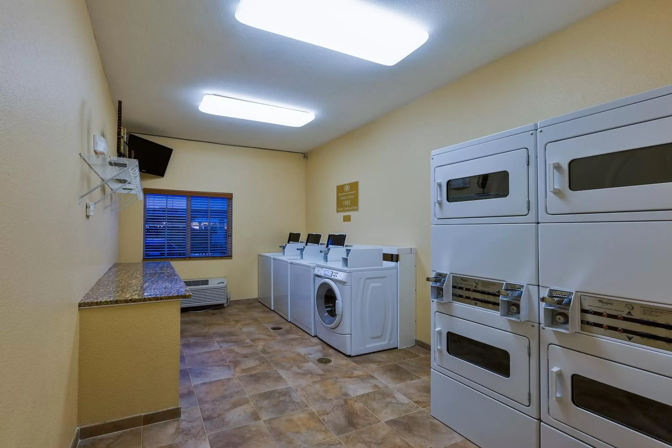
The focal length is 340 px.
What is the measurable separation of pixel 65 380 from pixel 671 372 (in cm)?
275

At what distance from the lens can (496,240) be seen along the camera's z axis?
201cm

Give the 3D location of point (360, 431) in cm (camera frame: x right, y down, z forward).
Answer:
(16, 136, 225)

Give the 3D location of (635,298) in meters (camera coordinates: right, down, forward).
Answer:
(1.26, 0.31, 1.44)

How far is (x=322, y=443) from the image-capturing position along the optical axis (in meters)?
2.12

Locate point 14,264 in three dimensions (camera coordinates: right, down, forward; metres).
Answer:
(-1.04, 0.13, 1.11)

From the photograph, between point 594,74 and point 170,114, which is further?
point 170,114

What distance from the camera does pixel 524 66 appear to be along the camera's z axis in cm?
284

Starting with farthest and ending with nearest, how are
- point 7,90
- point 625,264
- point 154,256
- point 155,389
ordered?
point 154,256 → point 155,389 → point 625,264 → point 7,90

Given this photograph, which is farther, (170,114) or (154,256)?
(154,256)

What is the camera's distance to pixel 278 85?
11.7 ft

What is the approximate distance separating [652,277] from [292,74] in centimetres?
304

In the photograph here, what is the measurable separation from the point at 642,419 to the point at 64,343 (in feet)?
8.80

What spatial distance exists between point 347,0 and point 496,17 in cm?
107

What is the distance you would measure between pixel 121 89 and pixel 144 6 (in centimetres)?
165

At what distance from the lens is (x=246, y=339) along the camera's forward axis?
13.5 feet

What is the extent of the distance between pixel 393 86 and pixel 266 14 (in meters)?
1.65

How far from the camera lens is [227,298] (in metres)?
5.74

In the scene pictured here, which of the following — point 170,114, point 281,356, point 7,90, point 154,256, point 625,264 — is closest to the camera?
point 7,90

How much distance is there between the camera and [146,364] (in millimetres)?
2279

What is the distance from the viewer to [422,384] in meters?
2.93

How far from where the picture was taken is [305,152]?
6652 mm

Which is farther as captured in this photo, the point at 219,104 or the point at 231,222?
the point at 231,222
